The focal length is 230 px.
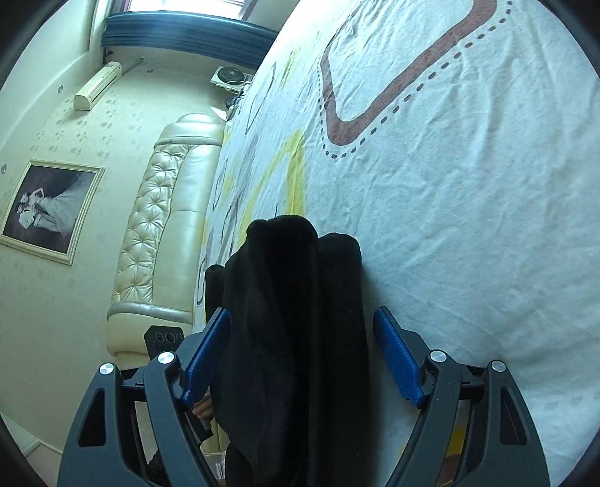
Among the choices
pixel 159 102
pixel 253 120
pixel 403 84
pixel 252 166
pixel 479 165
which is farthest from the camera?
pixel 159 102

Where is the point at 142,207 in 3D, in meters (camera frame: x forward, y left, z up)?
(1.212, 1.055, 0.289)

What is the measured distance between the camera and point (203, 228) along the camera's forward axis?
1.268m

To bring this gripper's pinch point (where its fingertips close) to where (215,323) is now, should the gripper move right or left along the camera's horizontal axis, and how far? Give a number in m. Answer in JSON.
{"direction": "left", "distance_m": 0.043}

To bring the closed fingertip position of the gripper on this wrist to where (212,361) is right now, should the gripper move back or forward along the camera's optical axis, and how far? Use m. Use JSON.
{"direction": "back", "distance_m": 0.041}

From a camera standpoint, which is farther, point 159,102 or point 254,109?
point 159,102

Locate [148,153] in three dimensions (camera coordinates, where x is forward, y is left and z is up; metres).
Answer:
(1.512, 1.333, 0.845)

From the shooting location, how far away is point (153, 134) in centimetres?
157.3

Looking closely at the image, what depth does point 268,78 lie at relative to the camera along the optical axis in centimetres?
63.9

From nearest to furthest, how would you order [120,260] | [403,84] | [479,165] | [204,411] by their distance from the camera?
[479,165] → [403,84] → [204,411] → [120,260]

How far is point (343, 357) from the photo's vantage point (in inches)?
4.15

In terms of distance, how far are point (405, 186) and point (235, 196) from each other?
21.81 inches

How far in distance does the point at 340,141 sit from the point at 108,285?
1679 mm

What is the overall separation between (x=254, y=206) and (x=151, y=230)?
1.149 meters

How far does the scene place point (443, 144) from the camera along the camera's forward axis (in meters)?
0.085

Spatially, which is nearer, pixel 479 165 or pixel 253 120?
pixel 479 165

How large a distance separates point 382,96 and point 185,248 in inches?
50.79

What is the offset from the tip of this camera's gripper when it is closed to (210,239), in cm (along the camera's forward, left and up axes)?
(83.6, 41.6, 9.0)

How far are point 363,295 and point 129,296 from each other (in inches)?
53.11

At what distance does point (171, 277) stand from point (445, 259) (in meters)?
1.296

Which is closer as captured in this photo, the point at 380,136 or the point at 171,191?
the point at 380,136

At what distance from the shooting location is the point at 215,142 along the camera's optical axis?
1476mm

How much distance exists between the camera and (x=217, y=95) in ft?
6.629

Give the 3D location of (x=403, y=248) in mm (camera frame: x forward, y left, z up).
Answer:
(103, -48, 1)

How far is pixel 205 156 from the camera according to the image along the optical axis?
1420mm

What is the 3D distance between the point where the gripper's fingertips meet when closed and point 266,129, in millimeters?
439

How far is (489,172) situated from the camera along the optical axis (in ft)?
0.211
